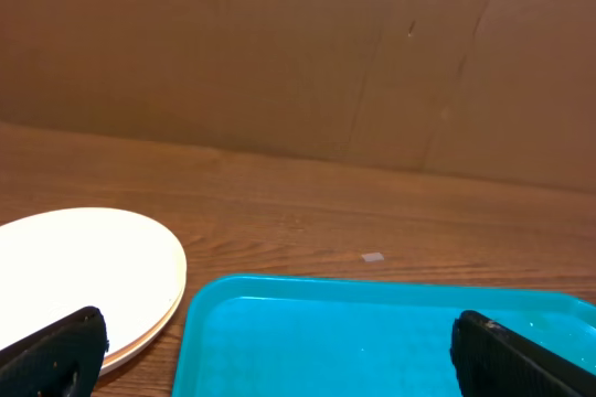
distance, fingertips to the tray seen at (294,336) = 0.216 m
